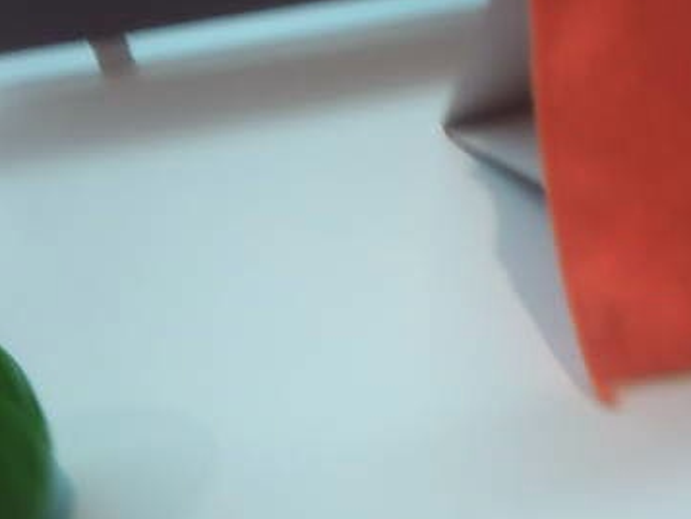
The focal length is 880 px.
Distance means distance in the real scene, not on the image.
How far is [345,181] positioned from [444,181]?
0.051 metres

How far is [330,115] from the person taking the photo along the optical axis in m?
0.532

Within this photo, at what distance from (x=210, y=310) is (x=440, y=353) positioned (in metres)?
0.102

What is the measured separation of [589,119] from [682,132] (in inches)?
1.21

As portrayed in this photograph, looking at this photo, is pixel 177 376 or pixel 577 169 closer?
pixel 577 169

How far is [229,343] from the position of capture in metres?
0.352

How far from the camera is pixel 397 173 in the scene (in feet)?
1.511

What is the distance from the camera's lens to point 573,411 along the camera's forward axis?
29.7 centimetres

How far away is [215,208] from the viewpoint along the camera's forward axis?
44.8cm

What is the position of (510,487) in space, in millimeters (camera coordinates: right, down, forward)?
(52, 72, 272)

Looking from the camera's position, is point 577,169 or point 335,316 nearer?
point 577,169

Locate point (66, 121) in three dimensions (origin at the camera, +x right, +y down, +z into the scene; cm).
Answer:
(-16.9, -8.3, 56.2)

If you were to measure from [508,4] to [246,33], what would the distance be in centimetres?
29.9

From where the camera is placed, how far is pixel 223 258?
16.03 inches

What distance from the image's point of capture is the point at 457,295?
363 mm

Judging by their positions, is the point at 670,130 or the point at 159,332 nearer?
the point at 670,130

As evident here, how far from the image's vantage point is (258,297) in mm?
378

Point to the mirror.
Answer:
[506,68]
